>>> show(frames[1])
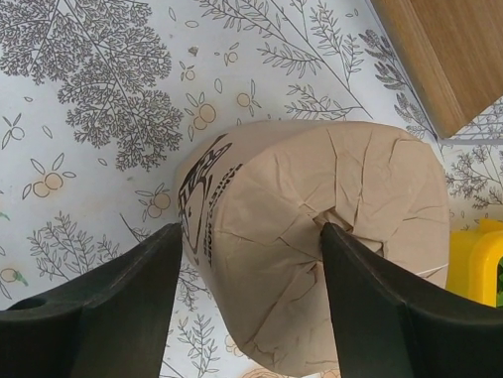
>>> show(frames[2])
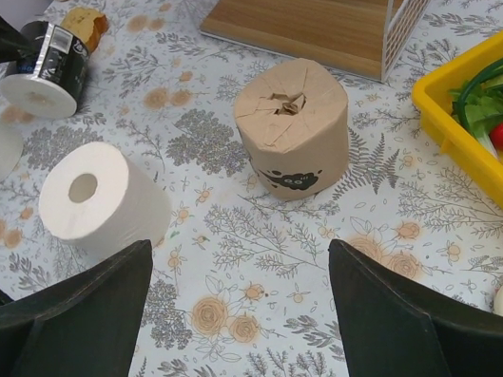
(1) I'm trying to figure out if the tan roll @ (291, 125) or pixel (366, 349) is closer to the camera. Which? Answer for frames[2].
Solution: Between pixel (366, 349) and the tan roll @ (291, 125), the nearer to the camera turns out to be pixel (366, 349).
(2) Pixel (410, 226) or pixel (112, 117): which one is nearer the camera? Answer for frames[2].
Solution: Of pixel (410, 226) and pixel (112, 117), the one in front from the camera's view is pixel (410, 226).
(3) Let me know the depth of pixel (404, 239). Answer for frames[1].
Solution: The distance from the camera to pixel (404, 239) is 15.7 cm.
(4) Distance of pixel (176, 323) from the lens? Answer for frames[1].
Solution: The photo places pixel (176, 323) at a depth of 24.9 cm.
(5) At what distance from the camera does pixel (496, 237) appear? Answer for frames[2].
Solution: Relative to the camera, pixel (496, 237) sits at a depth of 36.0 cm.
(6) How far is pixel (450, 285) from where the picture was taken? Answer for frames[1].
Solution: Along the camera's viewing axis, pixel (450, 285) is 27.4 cm out.
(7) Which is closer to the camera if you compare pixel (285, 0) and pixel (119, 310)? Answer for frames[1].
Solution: Between pixel (285, 0) and pixel (119, 310), the one more in the foreground is pixel (119, 310).
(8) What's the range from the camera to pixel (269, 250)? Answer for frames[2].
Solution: Pixel (269, 250) appears at a camera distance of 41.1 cm.
